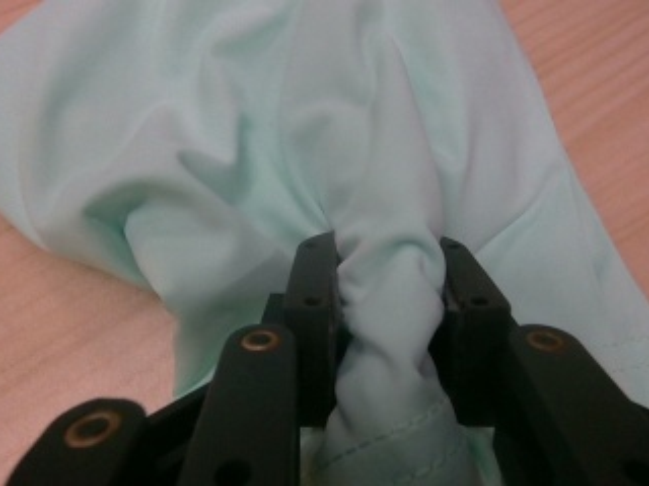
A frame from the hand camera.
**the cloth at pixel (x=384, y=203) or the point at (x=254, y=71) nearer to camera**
cloth at pixel (x=384, y=203)

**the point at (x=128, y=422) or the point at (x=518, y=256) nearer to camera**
point at (x=128, y=422)

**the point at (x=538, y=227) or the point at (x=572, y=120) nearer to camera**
point at (x=538, y=227)

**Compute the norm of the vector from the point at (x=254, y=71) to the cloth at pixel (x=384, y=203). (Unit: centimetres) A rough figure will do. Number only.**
6

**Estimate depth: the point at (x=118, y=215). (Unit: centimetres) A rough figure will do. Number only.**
10

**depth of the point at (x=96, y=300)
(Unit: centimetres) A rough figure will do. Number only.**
11

